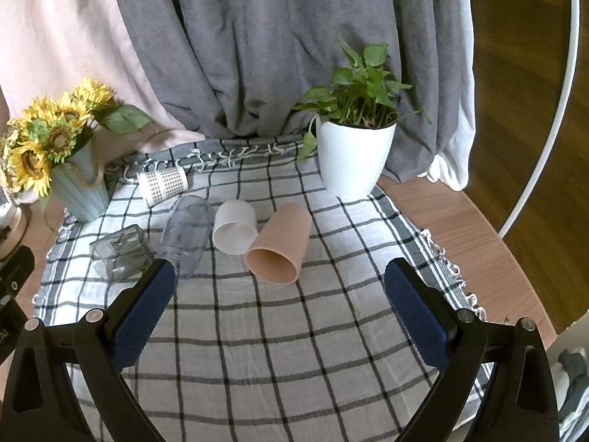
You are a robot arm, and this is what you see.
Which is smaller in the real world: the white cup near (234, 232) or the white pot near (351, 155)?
The white cup
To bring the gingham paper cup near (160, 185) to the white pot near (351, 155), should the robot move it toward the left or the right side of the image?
Right
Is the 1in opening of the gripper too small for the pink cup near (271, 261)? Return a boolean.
True
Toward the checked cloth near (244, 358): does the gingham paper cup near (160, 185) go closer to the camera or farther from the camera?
Closer
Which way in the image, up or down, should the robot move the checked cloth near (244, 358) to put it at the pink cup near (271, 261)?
Up
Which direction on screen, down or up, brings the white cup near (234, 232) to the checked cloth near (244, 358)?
Down
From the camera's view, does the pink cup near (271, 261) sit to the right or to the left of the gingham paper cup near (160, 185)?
Right
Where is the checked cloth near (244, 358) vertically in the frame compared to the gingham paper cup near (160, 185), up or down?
Down
